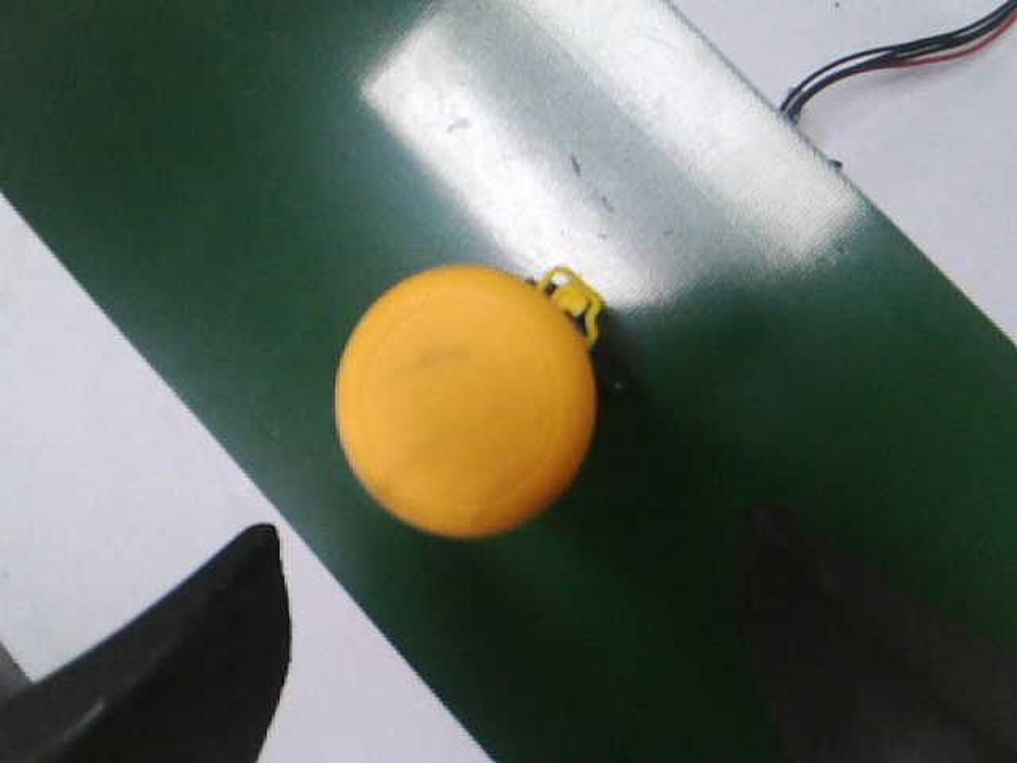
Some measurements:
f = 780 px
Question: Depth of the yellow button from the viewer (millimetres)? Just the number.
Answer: 109

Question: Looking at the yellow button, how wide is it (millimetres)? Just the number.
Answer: 39

